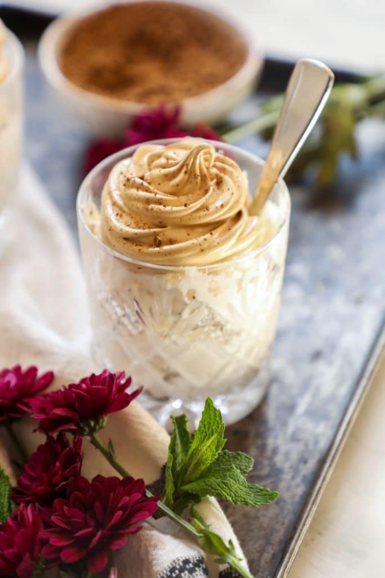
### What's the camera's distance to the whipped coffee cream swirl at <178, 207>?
42.1 centimeters

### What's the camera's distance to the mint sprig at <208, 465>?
40.6 centimeters

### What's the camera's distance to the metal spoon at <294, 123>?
44.6 centimeters

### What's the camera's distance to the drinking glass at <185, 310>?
42.5 centimeters

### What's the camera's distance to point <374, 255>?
55.8 centimeters

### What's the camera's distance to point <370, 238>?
56.9 centimeters

